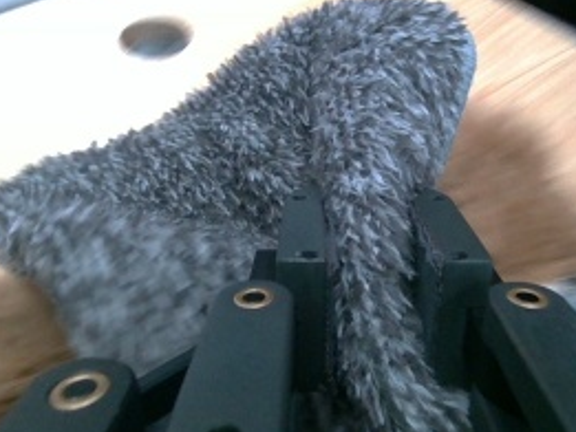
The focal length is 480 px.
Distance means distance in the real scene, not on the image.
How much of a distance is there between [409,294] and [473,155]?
21.7cm

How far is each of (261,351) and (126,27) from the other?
0.342m

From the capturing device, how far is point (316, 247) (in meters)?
0.086

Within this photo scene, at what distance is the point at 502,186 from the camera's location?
268mm

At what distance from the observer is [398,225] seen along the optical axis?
0.316 ft

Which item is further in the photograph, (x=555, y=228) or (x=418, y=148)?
(x=555, y=228)

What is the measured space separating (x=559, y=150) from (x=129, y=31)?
30.1 cm

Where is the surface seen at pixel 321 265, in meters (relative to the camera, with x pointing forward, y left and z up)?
(0.083, -0.006, -0.009)

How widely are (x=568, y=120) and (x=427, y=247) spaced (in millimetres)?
275

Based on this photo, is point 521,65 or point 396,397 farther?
point 521,65

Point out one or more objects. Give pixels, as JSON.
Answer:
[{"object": "grey garment", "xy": [352, 135]}]

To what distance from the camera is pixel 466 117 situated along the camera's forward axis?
30.0 centimetres

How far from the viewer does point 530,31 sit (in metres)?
0.357

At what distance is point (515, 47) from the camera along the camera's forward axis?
344mm

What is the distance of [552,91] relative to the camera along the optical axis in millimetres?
317

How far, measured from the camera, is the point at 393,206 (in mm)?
99

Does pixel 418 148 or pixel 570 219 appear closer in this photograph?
pixel 418 148

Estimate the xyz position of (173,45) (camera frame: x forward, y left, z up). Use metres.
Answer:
(0.341, 0.078, 0.118)
